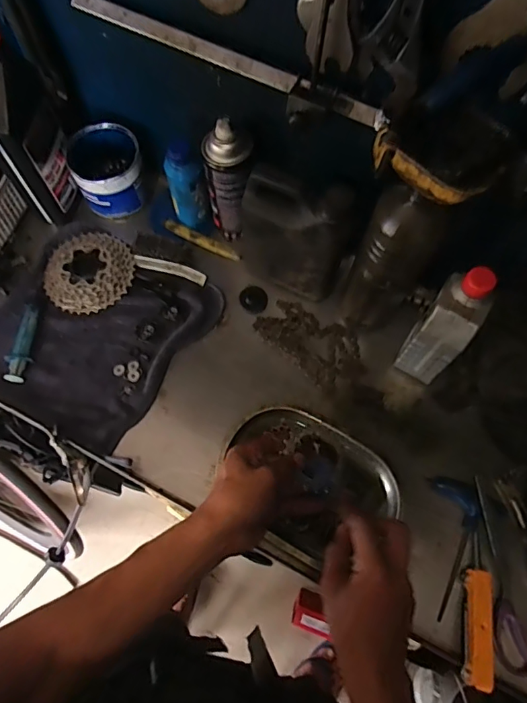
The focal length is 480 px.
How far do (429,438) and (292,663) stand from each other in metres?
0.905

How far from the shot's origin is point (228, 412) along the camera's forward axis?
62.4 cm

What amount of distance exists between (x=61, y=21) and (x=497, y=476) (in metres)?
0.793

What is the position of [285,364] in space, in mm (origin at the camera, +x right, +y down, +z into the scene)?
(29, 18, 643)

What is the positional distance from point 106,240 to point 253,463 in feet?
1.370

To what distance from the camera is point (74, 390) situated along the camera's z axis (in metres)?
0.618

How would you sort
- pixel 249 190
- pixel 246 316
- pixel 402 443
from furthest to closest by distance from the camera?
pixel 246 316 → pixel 402 443 → pixel 249 190

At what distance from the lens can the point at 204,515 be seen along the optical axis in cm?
42.9

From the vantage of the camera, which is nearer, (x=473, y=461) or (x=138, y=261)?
(x=473, y=461)

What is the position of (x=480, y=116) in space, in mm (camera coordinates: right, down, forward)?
(182, -197, 402)

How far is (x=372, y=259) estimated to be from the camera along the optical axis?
525 millimetres

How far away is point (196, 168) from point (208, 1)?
18.0cm

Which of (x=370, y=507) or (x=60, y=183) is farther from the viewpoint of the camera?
(x=60, y=183)

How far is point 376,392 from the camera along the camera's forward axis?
62.8cm

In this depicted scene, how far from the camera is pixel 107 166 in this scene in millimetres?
730

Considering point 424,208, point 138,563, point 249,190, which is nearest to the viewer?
point 138,563

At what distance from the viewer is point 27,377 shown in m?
0.623

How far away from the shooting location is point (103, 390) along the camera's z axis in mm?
619

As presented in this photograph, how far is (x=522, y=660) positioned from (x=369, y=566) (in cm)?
24.2

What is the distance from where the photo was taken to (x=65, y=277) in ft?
2.222

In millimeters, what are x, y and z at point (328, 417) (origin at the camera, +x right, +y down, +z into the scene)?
(83, 85, 617)

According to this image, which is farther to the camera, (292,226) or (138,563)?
(292,226)

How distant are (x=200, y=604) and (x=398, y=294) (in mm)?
1045
